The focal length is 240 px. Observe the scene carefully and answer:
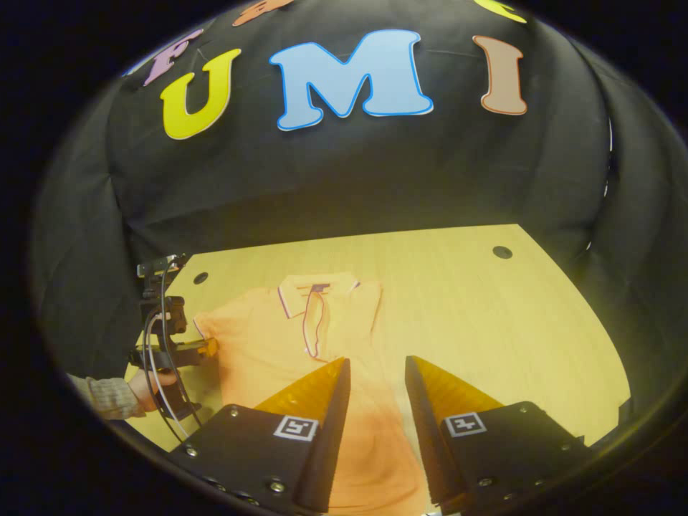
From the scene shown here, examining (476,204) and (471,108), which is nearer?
(471,108)

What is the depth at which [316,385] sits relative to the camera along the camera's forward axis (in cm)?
10.7

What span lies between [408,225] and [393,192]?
0.124 metres

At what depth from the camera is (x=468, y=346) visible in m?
0.305

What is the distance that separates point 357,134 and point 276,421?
56.7cm

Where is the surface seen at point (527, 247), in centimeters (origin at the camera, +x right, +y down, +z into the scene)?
(49.2, -3.6, 47.8)

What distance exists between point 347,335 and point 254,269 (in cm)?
36.1

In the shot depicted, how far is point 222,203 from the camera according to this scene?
62.4 cm

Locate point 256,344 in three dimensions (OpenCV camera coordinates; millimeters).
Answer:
(-169, 179, 382)

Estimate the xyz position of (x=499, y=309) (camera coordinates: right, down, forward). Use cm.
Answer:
(28.7, 11.1, 34.9)

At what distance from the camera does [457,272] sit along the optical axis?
18.25 inches

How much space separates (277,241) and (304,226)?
111mm

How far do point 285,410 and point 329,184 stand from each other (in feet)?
1.855

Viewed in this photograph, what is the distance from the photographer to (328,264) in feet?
1.874

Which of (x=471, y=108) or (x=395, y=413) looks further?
(x=471, y=108)

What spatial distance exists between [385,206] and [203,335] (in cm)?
57.4

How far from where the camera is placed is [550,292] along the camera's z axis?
34.0 cm

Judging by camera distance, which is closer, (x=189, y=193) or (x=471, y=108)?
(x=471, y=108)

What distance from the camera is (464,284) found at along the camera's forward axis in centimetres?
43.0

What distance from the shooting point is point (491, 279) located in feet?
1.375

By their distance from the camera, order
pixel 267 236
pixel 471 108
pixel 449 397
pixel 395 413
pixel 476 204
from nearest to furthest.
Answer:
1. pixel 449 397
2. pixel 395 413
3. pixel 471 108
4. pixel 476 204
5. pixel 267 236

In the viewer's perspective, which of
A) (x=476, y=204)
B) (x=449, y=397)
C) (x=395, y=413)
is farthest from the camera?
(x=476, y=204)

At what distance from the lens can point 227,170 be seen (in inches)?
21.64
